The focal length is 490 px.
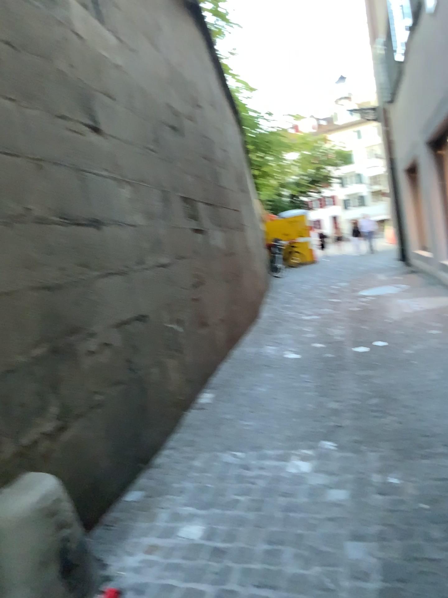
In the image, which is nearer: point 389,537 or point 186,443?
point 389,537

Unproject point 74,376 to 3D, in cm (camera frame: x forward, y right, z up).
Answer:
(242, -73, -41)

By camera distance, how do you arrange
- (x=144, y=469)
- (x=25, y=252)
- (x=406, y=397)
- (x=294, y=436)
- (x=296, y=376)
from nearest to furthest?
1. (x=25, y=252)
2. (x=144, y=469)
3. (x=294, y=436)
4. (x=406, y=397)
5. (x=296, y=376)

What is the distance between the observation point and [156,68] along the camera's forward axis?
415 centimetres

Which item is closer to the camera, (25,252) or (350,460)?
(25,252)

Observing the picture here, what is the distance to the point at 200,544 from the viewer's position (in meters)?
2.06

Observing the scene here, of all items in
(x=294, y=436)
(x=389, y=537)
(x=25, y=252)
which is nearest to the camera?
(x=389, y=537)

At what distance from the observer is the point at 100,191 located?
2771 millimetres

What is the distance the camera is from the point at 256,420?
128 inches

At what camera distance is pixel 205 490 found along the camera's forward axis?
249 centimetres

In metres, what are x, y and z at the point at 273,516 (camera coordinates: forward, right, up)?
(2.19, 0.22, -0.99)

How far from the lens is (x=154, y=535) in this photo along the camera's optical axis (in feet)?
7.14

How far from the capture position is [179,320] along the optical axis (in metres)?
3.46

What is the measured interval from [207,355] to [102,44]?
7.99 feet

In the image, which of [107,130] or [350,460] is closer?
[350,460]

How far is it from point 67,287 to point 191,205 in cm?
182

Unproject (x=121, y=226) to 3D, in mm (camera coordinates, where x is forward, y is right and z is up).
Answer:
(2900, -596, 386)

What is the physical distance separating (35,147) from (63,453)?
1.48m

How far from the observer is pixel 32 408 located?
2215mm

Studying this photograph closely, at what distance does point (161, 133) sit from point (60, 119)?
1225mm

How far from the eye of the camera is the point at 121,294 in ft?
9.12

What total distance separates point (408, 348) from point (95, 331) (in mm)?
2745

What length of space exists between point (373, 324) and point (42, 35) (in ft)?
12.4
